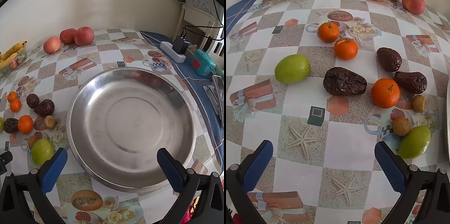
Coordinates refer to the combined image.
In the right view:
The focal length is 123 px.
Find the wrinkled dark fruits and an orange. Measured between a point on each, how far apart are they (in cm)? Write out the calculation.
Wrinkled dark fruits: pixel (344, 81), depth ≈ 14.2 cm
Orange: pixel (385, 93), depth ≈ 13.2 cm
Gap across the image ≈ 5.1 cm
Depth gap = 14.2 - 13.2 = 1.0 cm
Distance = √(gap across the image² + depth gap²) = √(5.1² + 1.0²) = 5.2 cm
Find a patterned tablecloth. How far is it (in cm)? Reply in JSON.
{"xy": [298, 166], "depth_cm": 14.7}
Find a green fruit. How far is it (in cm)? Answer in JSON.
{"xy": [414, 142], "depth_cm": 11.5}
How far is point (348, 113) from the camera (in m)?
0.159
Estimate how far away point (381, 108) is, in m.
0.158
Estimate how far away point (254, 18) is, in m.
0.238
